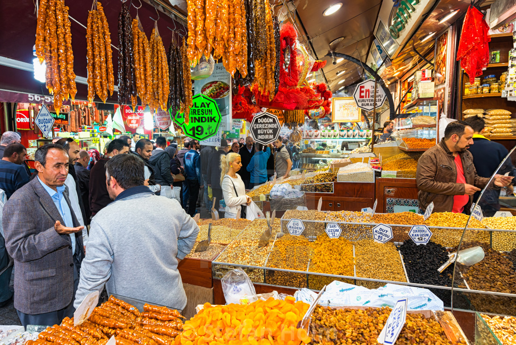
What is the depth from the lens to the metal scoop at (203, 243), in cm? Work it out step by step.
Edges: (211, 223), (195, 252)
Real span across the view ≈ 33.6 cm
Span in the image = √((211 - 195)² + (252 - 223)²) = 33 px
Focal length ≈ 290 px
Distance = focal length × real span / span in the image = 290 × 33.6 / 33 = 295.3 cm
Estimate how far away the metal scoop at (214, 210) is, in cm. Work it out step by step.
Edges: (213, 197), (216, 220)
Real span across the view ≈ 28.9 cm
Span in the image = √((216 - 213)² + (220 - 197)²) = 23 px
Distance = focal length × real span / span in the image = 290 × 28.9 / 23 = 364.4 cm
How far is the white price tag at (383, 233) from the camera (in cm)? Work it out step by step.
Edges: (372, 233), (392, 233)
Real span across the view ≈ 18.8 cm
Span in the image = 392 - 372 = 20 px
Distance = focal length × real span / span in the image = 290 × 18.8 / 20 = 272.6 cm
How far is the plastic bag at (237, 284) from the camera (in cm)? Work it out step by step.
Edges: (222, 287), (254, 287)
Real span across the view ≈ 22.8 cm
Span in the image = 254 - 222 = 32 px
Distance = focal length × real span / span in the image = 290 × 22.8 / 32 = 206.6 cm
